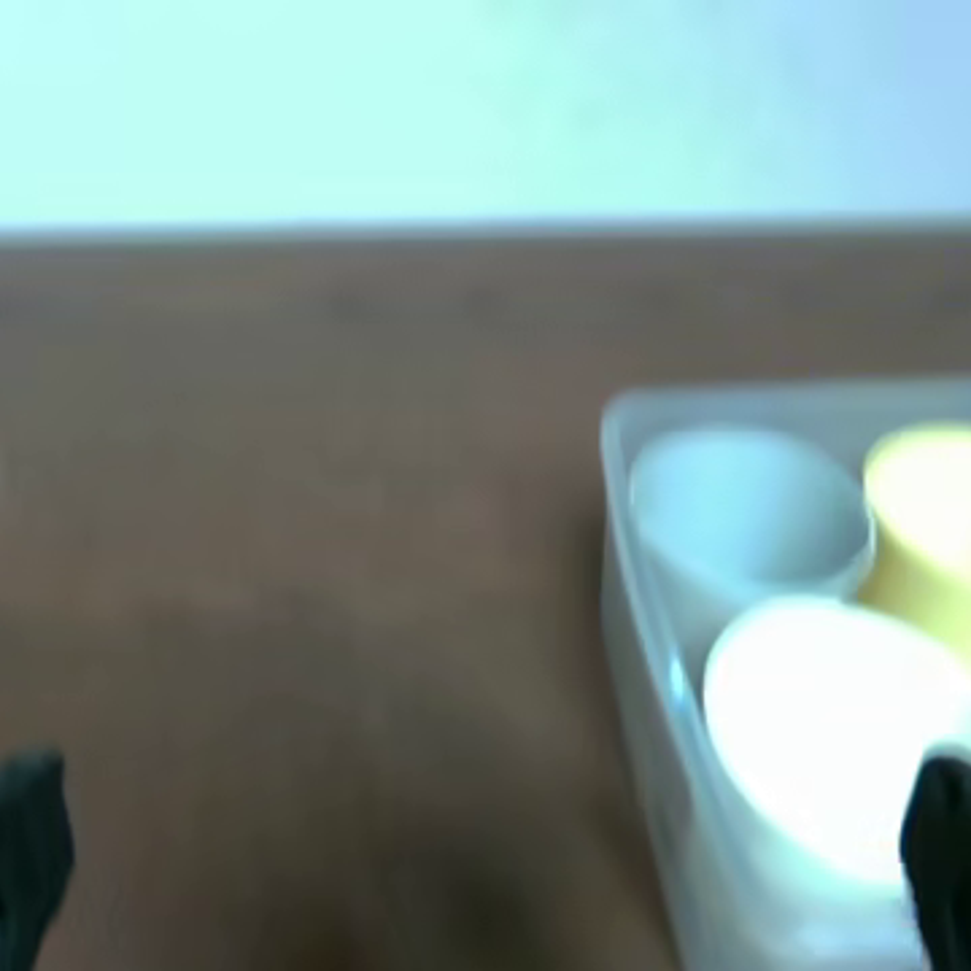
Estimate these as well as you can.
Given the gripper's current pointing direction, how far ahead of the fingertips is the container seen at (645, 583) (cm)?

13.4cm

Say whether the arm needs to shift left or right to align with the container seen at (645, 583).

right

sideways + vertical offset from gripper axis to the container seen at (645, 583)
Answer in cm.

right: 4.7cm, then down: 5.7cm

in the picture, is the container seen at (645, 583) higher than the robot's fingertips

yes

